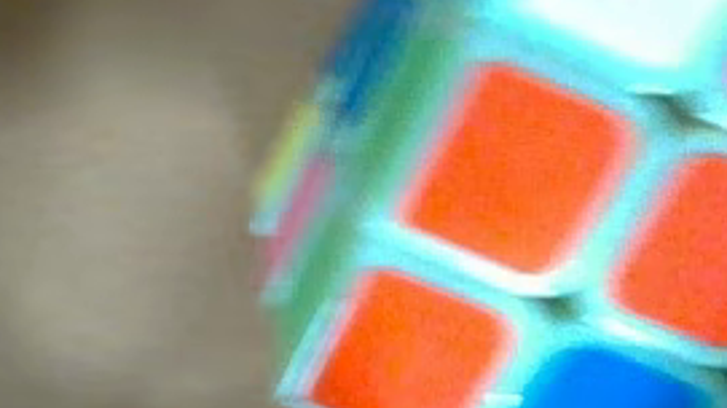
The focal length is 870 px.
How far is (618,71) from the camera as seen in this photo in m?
0.08

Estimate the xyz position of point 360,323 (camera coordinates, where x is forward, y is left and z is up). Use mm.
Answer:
(80, 1, -11)

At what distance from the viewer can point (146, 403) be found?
0.465 feet

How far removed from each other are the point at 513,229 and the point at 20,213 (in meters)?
0.08

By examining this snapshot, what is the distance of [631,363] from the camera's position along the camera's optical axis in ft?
0.28

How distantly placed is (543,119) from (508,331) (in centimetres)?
2.0

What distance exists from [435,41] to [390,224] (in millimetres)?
17

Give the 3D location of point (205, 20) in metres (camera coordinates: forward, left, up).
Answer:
(0.124, 0.023, 0.026)

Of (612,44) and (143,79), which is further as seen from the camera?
(143,79)

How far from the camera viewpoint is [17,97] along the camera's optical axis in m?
0.12

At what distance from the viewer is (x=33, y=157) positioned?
126mm

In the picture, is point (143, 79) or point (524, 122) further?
point (143, 79)

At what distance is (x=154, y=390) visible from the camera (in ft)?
0.46

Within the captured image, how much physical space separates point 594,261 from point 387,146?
0.02m

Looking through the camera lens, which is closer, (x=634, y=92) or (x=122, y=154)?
(x=634, y=92)

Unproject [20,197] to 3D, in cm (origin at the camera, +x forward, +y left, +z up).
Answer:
(12.8, 5.3, 0.1)

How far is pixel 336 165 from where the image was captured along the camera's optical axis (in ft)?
0.32

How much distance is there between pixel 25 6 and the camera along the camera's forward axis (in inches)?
4.69

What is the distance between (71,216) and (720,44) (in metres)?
0.09

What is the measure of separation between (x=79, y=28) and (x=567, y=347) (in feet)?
0.26

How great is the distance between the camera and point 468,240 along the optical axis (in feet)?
0.26
